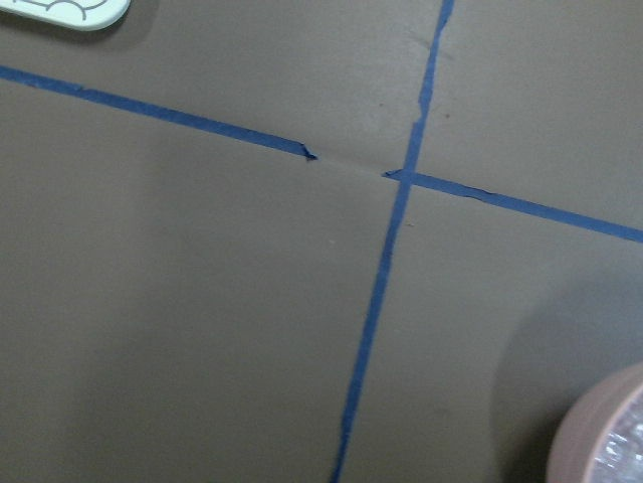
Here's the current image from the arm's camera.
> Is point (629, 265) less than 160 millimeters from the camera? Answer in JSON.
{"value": false}
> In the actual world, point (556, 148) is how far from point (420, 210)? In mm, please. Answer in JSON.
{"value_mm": 127}
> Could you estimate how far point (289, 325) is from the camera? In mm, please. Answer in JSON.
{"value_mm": 352}
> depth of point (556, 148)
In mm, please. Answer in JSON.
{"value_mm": 383}
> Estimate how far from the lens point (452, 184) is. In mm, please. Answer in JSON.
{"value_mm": 373}
